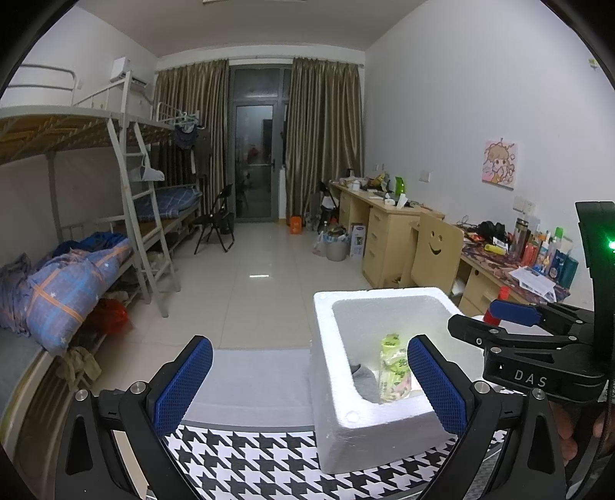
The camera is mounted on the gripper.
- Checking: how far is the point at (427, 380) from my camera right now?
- 0.3 ft
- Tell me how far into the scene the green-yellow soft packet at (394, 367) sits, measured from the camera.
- 0.9 ft
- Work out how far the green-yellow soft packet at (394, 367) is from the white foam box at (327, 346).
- 0.5 ft
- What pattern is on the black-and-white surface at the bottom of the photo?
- It has a houndstooth pattern.
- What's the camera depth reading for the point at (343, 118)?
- 10.0 ft
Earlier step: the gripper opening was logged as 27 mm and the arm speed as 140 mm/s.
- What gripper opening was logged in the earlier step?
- The gripper opening was logged as 27 mm.
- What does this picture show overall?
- It shows a dormitory-style room with bunk beds along the left and desks along the right, seen past black gripper jaws and an open white container in the foreground.
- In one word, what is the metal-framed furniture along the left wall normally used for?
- Sleeping
